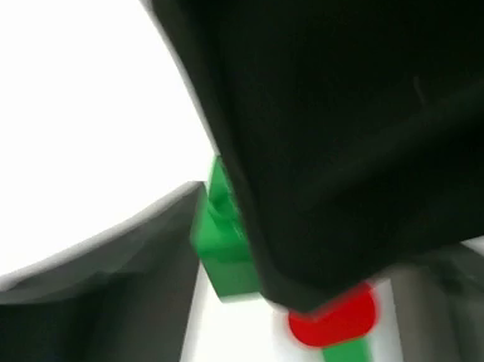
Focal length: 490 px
**Question:** Straight-line distance, gripper fingertips to the green lego at (x=351, y=355) in inches?
**Answer:** 8.5 in.

